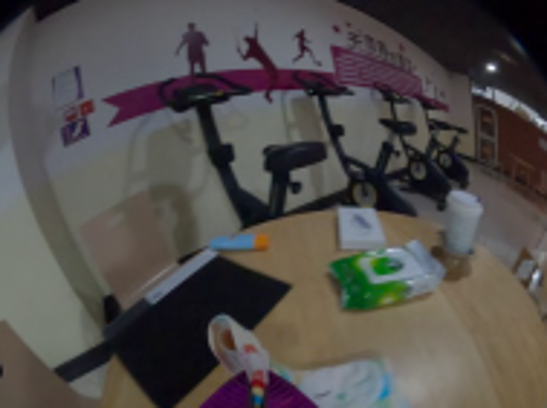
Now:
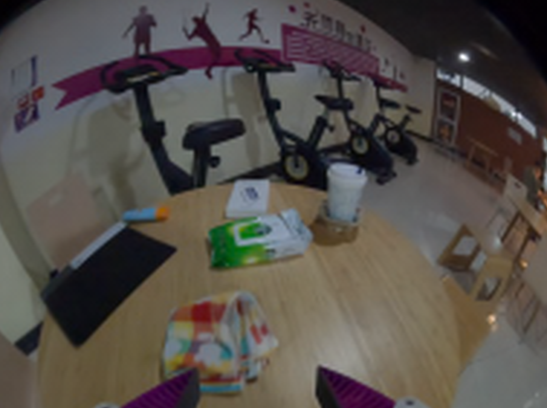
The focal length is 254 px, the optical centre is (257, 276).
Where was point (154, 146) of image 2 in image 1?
[222, 170]
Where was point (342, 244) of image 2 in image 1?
[463, 278]
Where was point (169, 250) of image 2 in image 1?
[282, 286]
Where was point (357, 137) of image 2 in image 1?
[415, 162]
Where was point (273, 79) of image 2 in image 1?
[333, 103]
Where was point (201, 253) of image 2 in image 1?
[323, 290]
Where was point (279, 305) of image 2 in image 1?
[426, 351]
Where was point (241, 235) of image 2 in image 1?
[374, 271]
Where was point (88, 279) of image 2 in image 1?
[175, 318]
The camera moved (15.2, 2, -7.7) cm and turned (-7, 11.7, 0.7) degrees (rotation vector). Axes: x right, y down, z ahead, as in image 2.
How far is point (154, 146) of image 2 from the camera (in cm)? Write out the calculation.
Match in image 1: (222, 170)
Lens distortion: too large to triangulate
Depth ~ 130.6 cm
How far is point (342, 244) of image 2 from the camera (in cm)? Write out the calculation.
Match in image 1: (463, 278)
Lens distortion: too large to triangulate
Depth ~ 56.5 cm
